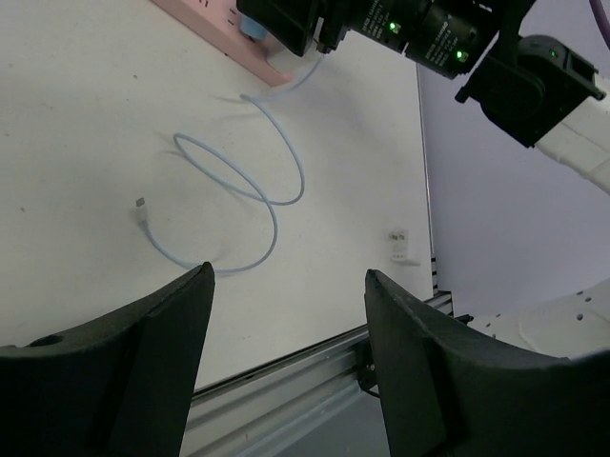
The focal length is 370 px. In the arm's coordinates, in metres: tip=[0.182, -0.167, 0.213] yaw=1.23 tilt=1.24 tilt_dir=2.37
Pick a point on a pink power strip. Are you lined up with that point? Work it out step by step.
Pink power strip: at (213, 19)
Spot straight below the gripper: (87, 277)
Error right in the image ~ 0.074 m
Error up in the image ~ 0.246 m
Image right, in the arm's axes = (cos(yaw), sin(yaw)) = (cos(1.23), sin(1.23)) = (0.334, 0.942)
Image up, in the arm's axes = (-sin(yaw), cos(yaw)) = (-0.942, 0.334)
Move = error right * image right + error up * image up = 0.074 * (0.334, 0.942) + 0.246 * (-0.942, 0.334) = (-0.207, 0.152) m
New position = tip + move = (0.182, -0.167) + (-0.207, 0.152) = (-0.025, -0.015) m
Length of the move = sqrt((-0.207)**2 + 0.152**2) = 0.257 m
Lined up (within 0.02 m)? 0.257 >= 0.02, so no
